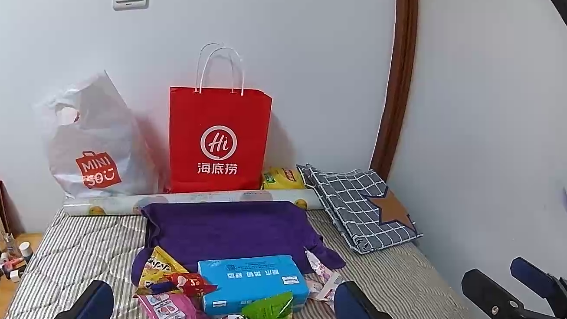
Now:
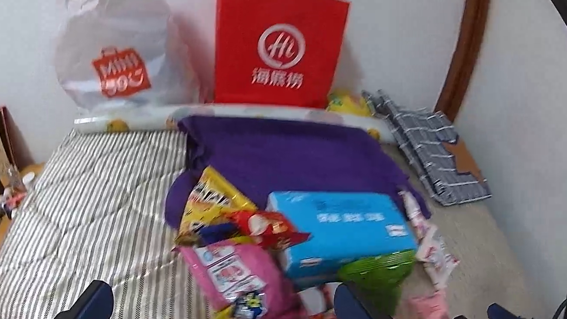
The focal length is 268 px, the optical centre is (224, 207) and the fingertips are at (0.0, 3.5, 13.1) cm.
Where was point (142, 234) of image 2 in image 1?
[116, 290]
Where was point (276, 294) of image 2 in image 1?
out of view
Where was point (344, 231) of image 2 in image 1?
[246, 282]
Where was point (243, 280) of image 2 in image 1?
[174, 313]
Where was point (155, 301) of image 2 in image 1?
out of view
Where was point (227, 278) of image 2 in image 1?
[164, 312]
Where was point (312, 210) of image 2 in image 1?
[225, 270]
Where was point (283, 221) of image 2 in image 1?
[198, 279]
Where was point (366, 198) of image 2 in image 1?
[272, 259]
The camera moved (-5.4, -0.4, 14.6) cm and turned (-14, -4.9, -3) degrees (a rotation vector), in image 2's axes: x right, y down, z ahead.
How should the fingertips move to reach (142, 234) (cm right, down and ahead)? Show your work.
Match in image 1: (116, 290)
Lens distortion: too large to triangulate
Depth ≈ 29.2 cm
Right of the camera ≈ -9.3 cm
Down from the camera ≈ 3.0 cm
Offset = (right, down, depth) − fingertips = (-9.3, 3.0, 29.2) − (0.0, 3.5, 13.1) = (-9.3, -0.5, 16.1) cm
Would the fingertips close on that exact spot? no
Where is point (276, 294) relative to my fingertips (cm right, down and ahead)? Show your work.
Match in image 1: out of view, so can't triangulate
Depth ≈ 19.1 cm
Right of the camera ≈ 3.9 cm
Down from the camera ≈ 6.6 cm
Offset = (right, down, depth) − fingertips = (3.9, 6.6, 19.1) − (0.0, 3.5, 13.1) = (3.9, 3.1, 6.0) cm
Would the fingertips close on that exact spot? no
